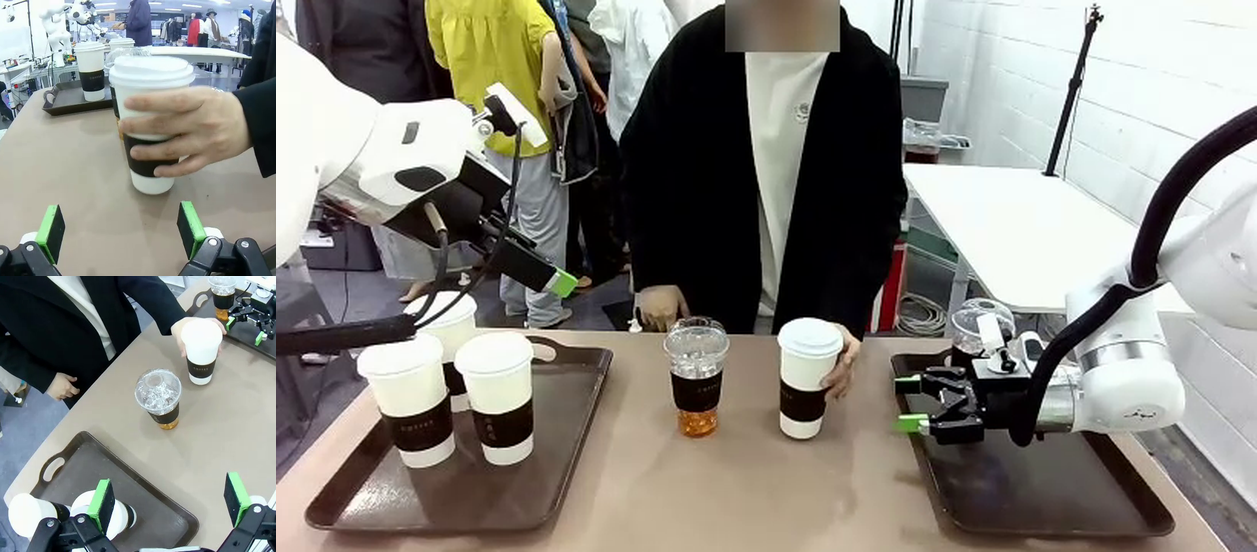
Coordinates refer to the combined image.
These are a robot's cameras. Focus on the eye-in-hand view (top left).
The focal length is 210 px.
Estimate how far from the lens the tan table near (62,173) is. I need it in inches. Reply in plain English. The tan table near (62,173) is at a depth of 13.1 in.
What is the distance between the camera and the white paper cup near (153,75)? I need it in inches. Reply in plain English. Relative to the camera, the white paper cup near (153,75) sits at a depth of 7.3 in.
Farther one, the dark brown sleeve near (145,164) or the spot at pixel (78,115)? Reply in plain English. Measured from the camera, the farther of the dark brown sleeve near (145,164) and the spot at pixel (78,115) is the spot at pixel (78,115).
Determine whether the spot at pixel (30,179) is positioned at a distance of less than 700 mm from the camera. Yep
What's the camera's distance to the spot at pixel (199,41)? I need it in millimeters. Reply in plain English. Measured from the camera, the spot at pixel (199,41) is 4811 mm away.
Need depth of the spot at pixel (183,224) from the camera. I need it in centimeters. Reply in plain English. Seen from the camera, the spot at pixel (183,224) lies at a depth of 11.2 cm.
